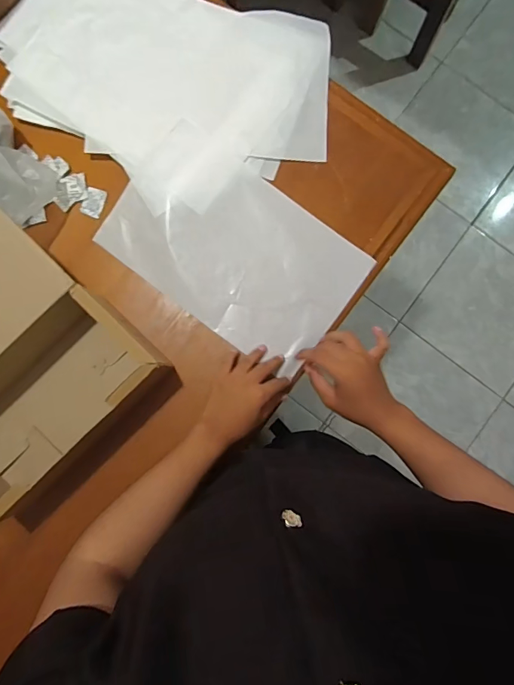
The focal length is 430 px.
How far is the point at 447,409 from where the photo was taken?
4.291 ft

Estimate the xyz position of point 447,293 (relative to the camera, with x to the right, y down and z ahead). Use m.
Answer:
(0.599, -0.153, 1.335)

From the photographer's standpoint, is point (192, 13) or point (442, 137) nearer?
point (192, 13)

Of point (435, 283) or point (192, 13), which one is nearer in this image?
point (192, 13)

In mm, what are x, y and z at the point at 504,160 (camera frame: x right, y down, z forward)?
(799, -587, 1372)

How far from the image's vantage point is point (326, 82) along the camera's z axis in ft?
1.99

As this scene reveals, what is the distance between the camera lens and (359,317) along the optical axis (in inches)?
54.98

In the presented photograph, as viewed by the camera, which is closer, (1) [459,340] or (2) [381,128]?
(2) [381,128]

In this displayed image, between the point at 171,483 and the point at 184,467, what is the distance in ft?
0.08

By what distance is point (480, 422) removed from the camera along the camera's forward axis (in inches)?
51.10

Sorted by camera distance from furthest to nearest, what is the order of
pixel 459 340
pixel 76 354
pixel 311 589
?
1. pixel 459 340
2. pixel 76 354
3. pixel 311 589

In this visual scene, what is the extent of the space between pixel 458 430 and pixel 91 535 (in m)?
1.19

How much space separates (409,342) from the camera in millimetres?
1336

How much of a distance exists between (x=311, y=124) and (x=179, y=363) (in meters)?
0.39

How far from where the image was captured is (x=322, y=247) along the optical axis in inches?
23.30

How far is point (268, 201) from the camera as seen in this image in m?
0.60

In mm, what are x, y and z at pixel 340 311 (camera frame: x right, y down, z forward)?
(116, -44, 591)

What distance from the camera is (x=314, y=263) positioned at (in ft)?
1.95

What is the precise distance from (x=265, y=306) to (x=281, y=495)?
1.105 feet

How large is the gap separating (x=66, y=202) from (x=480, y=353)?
123.2 centimetres

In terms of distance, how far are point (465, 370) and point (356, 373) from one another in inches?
39.00

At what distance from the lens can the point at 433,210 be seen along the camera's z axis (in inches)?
53.25

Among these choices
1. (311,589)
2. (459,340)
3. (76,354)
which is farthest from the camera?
(459,340)
